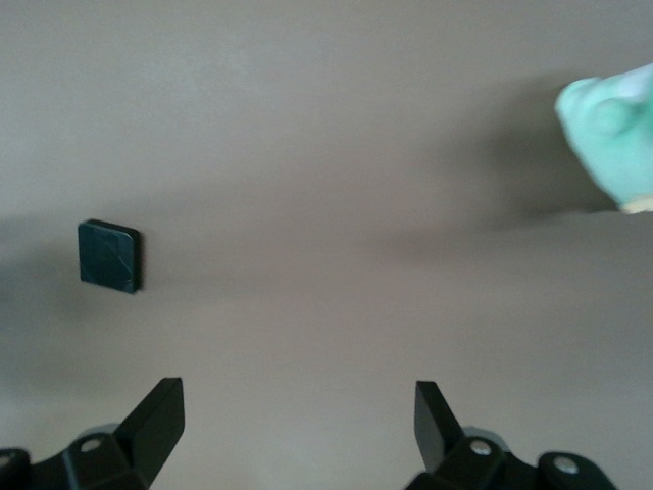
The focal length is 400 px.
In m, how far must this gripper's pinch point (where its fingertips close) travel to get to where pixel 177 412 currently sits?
0.049

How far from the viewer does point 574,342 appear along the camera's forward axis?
44.4 centimetres

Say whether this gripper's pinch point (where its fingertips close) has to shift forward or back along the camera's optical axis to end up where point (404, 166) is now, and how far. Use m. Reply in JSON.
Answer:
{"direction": "forward", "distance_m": 0.242}

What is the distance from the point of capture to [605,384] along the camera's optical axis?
17.92 inches

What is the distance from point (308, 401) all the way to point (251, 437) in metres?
0.113

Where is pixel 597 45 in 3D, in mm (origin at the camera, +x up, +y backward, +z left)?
(178, -346, -237)

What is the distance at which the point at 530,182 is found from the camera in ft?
1.291

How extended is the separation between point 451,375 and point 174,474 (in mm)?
455

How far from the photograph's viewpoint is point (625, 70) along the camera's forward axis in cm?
34.9

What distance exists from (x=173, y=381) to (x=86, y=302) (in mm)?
467

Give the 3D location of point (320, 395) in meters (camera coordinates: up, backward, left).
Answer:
(-0.196, -0.518, 0.011)

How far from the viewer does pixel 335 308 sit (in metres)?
0.473

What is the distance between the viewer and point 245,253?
46.6 centimetres

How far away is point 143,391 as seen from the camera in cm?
56.2

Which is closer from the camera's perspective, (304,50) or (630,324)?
(304,50)

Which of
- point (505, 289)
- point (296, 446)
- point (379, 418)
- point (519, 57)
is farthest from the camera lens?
point (296, 446)

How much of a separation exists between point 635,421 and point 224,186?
55.3 centimetres

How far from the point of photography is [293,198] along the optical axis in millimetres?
435

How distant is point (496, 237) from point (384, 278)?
0.128 meters

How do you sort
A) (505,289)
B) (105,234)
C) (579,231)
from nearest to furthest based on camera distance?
(579,231)
(505,289)
(105,234)

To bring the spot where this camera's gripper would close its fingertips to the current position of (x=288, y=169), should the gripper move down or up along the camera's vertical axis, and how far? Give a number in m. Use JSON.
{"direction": "up", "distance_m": 0.142}

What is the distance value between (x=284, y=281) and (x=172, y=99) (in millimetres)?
234

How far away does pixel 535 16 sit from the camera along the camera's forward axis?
34.6 cm

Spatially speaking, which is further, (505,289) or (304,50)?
(505,289)

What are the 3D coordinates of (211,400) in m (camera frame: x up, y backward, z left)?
(-0.215, -0.549, 0.164)

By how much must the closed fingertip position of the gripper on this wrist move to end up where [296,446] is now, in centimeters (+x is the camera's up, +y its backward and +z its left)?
(-22.2, -39.0, 3.5)

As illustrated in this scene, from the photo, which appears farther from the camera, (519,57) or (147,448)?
(519,57)
